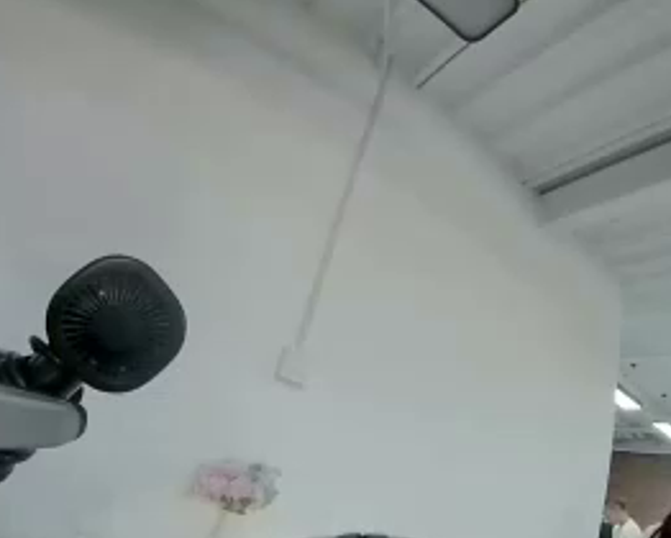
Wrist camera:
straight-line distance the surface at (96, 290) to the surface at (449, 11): 1.097 meters
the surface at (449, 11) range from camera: 0.938 meters
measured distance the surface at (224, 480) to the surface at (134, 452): 0.219 meters
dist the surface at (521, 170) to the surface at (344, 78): 0.955 meters
